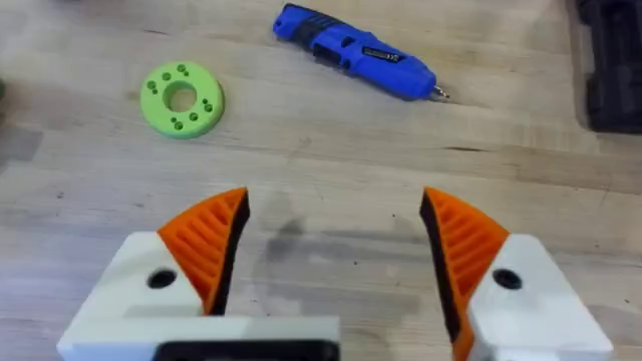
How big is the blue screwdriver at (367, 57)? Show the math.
Physical span ~ 23.7 cm
Endpoints: (277, 16), (447, 94)
Apparent span = sqrt((447 - 277)**2 + (94 - 16)**2) = 187 px
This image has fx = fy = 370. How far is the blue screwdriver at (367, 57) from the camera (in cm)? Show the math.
Distance from the camera = focal length * physical span / apparent span = 370 * 23.7 / 187 = 46.9 cm
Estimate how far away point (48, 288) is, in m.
0.393
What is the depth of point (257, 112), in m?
0.451
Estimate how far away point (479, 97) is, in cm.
48.6
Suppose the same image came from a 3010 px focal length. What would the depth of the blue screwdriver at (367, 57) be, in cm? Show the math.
Distance from the camera = focal length * physical span / apparent span = 3010 * 23.7 / 187 = 381.5 cm
